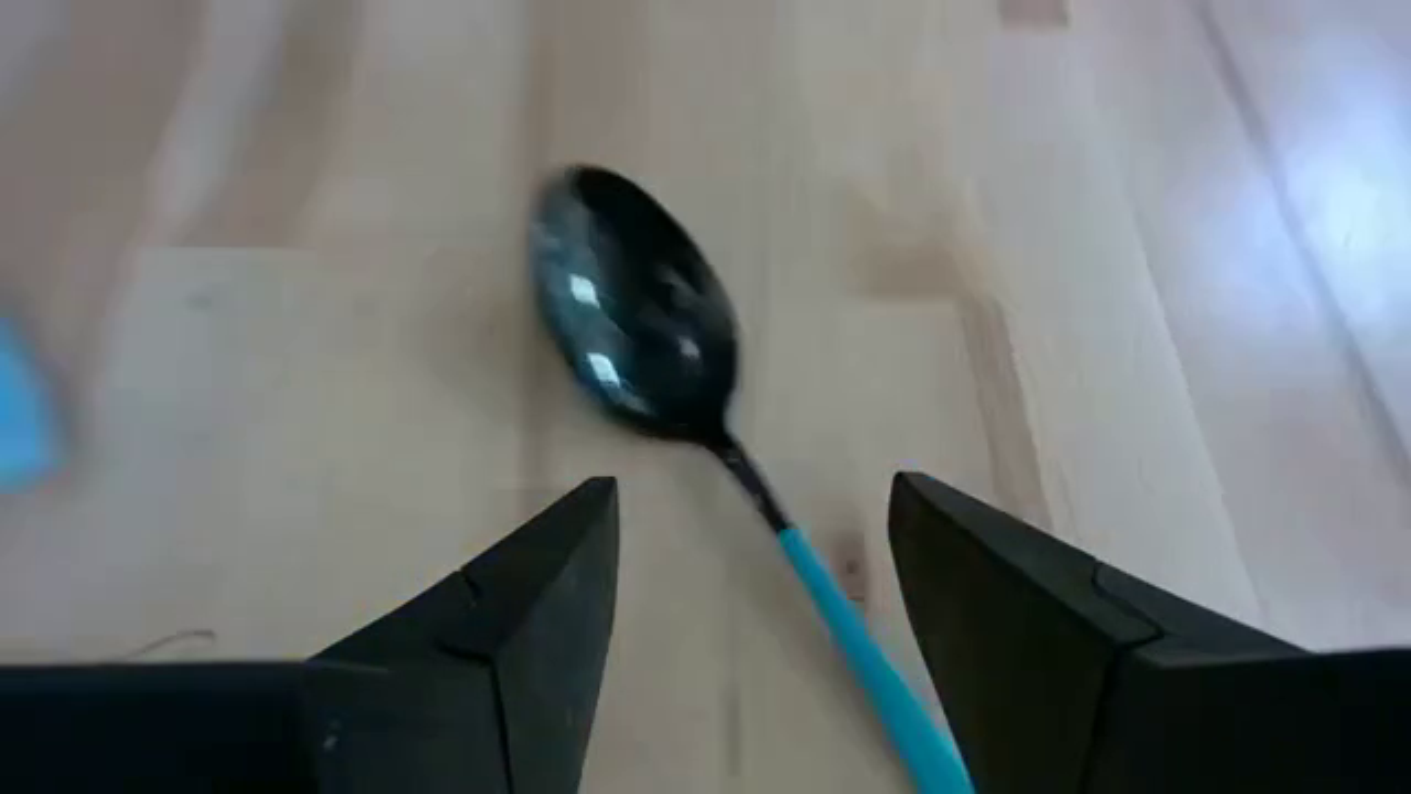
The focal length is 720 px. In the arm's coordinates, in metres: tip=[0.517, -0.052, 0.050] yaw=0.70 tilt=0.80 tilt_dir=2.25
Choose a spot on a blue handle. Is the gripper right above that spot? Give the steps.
Blue handle: at (894, 709)
Spot straight below the gripper: (746, 580)
Error right in the picture: about 0.029 m
Error up in the picture: about -0.026 m
Picture right, in the arm's axes = (cos(yaw), sin(yaw)) = (cos(0.70), sin(0.70)) = (0.765, 0.644)
Picture up, in the arm's axes = (-sin(yaw), cos(yaw)) = (-0.644, 0.765)
Move = error right * picture right + error up * picture up = 0.029 * (0.765, 0.644) + (-0.026) * (-0.644, 0.765) = (0.039, -0.001) m
Target = tip + move = (0.517, -0.052) + (0.039, -0.001) = (0.556, -0.053) m
Length of the move = sqrt(0.039^2 + (-0.001)^2) = 0.039 m
Lined up (within 0.02 m)? 0.039 >= 0.02, so no
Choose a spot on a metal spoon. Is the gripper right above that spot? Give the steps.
Metal spoon: at (633, 305)
Spot straight below the gripper: (746, 580)
Error right in the picture: about -0.025 m
Error up in the picture: about 0.055 m
Picture right, in the arm's axes = (cos(yaw), sin(yaw)) = (cos(0.70), sin(0.70)) = (0.765, 0.644)
Picture up, in the arm's axes = (-sin(yaw), cos(yaw)) = (-0.644, 0.765)
Move = error right * picture right + error up * picture up = -0.025 * (0.765, 0.644) + 0.055 * (-0.644, 0.765) = (-0.055, 0.026) m
Target = tip + move = (0.517, -0.052) + (-0.055, 0.026) = (0.462, -0.026) m
Length of the move = sqrt((-0.055)^2 + 0.026^2) = 0.061 m
Lined up (within 0.02 m)? 0.061 >= 0.02, so no
